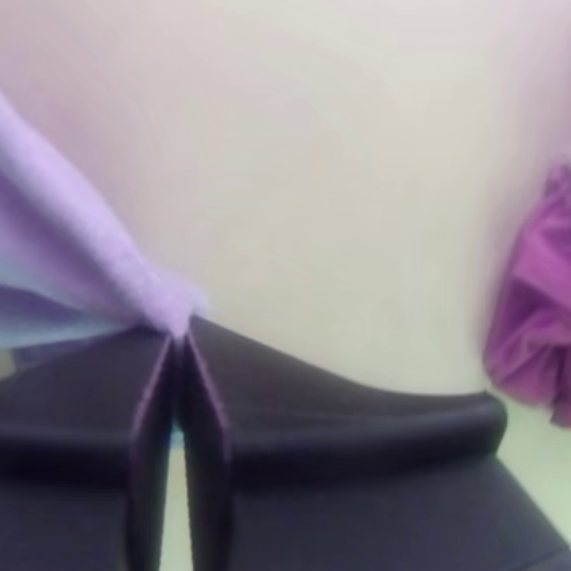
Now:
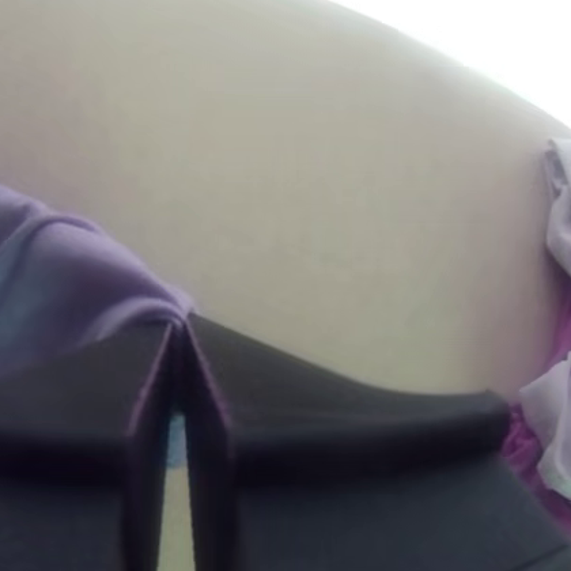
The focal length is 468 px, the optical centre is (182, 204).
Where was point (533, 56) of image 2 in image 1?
out of view
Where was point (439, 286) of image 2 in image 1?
[490, 37]
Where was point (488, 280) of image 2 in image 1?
[536, 46]
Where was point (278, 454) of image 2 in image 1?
on the gripper
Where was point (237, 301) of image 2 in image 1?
[303, 17]
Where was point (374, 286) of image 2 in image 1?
[430, 23]
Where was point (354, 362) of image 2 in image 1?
[412, 84]
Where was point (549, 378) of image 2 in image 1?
out of view
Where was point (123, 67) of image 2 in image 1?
out of view
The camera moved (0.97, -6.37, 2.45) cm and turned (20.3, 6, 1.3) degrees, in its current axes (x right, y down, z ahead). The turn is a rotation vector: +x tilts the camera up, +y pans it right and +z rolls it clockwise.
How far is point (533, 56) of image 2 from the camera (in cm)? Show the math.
Match in image 1: out of view, so can't triangulate
Depth by eye ≈ 32.9 cm
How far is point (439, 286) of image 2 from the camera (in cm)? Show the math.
Match in image 1: (490, 37)
Lens distortion: too large to triangulate
Depth by eye ≈ 23.5 cm
